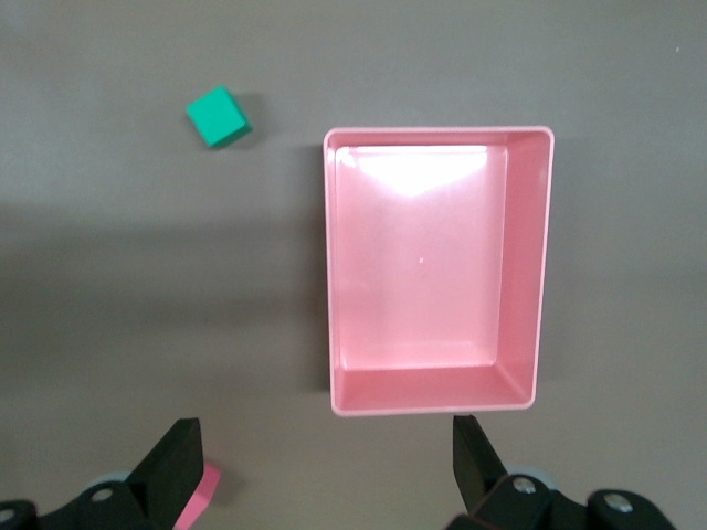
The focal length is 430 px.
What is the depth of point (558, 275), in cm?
57.7
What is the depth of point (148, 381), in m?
0.586
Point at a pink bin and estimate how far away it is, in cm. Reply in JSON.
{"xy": [433, 271], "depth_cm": 56.8}
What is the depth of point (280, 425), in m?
0.608
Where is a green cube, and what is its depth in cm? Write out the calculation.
Location: (214, 116)
Opposite edges: (197, 132), (240, 105)
Apparent size = sqrt((240 - 197)^2 + (132 - 105)^2) = 51 px
Real size: about 5.7 cm
Distance from the camera = focal length * real size / apparent size = 430 * 5.7 / 51 = 48.1 cm
